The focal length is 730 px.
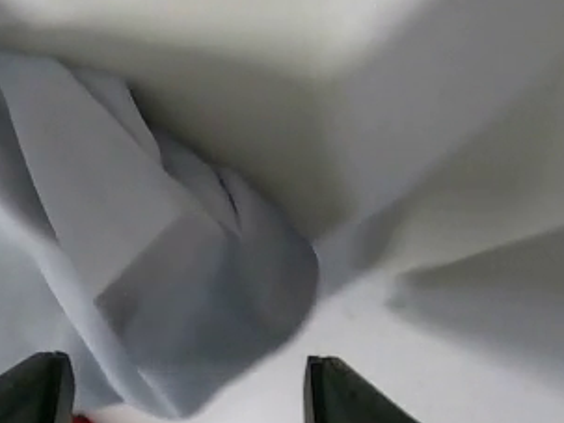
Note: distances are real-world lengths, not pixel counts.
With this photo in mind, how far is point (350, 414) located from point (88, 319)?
0.060m

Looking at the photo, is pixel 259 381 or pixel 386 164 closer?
pixel 386 164

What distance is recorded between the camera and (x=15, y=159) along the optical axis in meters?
0.170

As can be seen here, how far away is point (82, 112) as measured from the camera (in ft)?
0.493

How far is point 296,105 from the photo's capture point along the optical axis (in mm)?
135

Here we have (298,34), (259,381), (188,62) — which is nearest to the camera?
(298,34)

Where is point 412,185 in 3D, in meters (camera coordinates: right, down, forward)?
(0.022, -0.004, 0.131)

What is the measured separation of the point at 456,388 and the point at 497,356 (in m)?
0.018

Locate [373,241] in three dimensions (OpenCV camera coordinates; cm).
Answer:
(1.8, 0.6, 14.6)

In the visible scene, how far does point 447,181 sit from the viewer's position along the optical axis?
12.5 cm

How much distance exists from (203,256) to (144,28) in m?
0.047

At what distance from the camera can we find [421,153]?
0.409 ft

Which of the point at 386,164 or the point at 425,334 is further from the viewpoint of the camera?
the point at 425,334

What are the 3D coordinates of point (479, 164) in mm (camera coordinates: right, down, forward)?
(31, -7, 119)

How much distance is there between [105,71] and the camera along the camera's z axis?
0.536 ft

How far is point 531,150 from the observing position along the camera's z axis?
112mm

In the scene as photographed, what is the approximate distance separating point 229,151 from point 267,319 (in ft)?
0.118

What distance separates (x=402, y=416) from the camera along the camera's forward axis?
0.108 metres

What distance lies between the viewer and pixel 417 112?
0.395 feet

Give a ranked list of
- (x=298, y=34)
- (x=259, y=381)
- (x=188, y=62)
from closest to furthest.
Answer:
(x=298, y=34)
(x=188, y=62)
(x=259, y=381)

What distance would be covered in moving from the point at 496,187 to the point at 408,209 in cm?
1.8

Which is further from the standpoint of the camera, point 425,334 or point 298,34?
point 425,334
